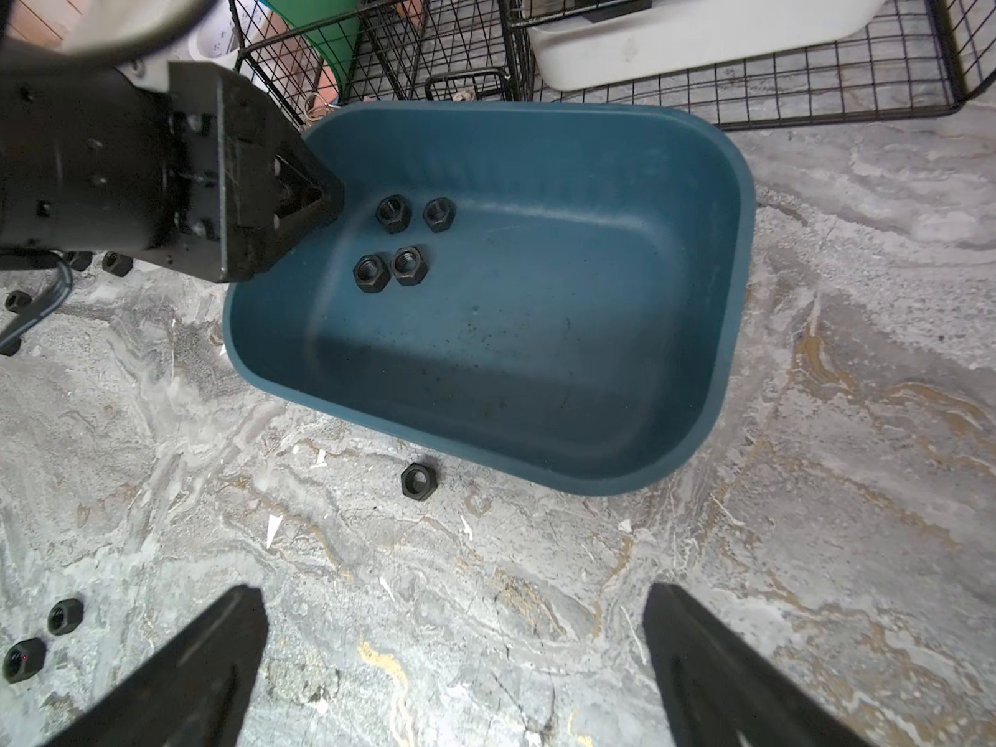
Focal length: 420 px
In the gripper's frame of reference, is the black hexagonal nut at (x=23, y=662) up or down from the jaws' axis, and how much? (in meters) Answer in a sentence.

I'd say 0.200 metres down.

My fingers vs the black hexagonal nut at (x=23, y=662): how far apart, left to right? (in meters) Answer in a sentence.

It's 0.292 metres to the left.

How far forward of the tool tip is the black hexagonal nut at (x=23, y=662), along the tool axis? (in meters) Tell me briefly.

Something like 0.102 metres.

